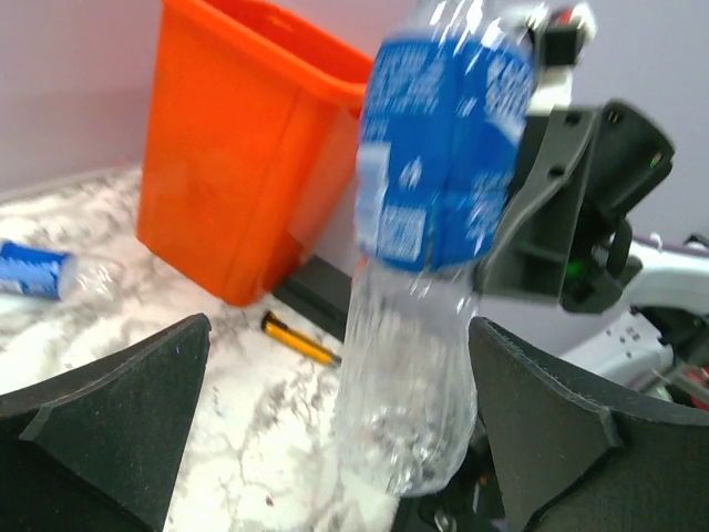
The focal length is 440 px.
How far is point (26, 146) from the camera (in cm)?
65.1
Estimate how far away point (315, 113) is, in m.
0.496
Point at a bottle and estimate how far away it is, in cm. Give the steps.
Position in the image: (38, 272)
Endpoints: (54, 298), (63, 251)
Span in the image = √((63 - 54)² + (298 - 251)²) = 48 px
True span ≈ 6.0 cm
Distance from the camera = focal length · true span / span in the image = 440 · 6.0 / 48 = 55.0 cm
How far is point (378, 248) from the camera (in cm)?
14.7
